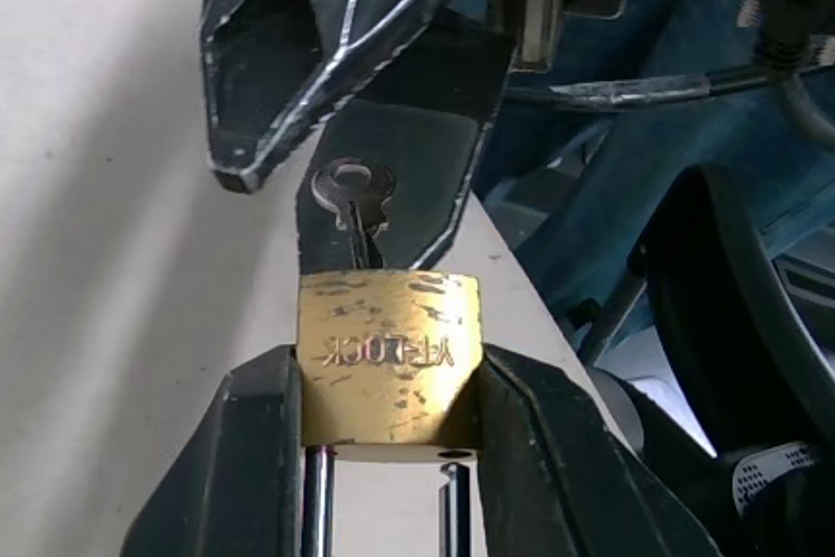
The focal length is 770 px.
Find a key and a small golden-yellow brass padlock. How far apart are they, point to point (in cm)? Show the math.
Key: pixel (350, 186), depth: about 11.6 cm
Small golden-yellow brass padlock: pixel (389, 339), depth: about 9.2 cm
Offset across the image: about 2.3 cm
Depth offset = 11.6 - 9.2 = 2.4 cm
Distance = sqrt(offset across the image^2 + depth offset^2) = sqrt(2.3^2 + 2.4^2) = 3.3 cm
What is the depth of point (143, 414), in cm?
18.3
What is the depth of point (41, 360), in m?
0.182
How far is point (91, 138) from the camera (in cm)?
23.4
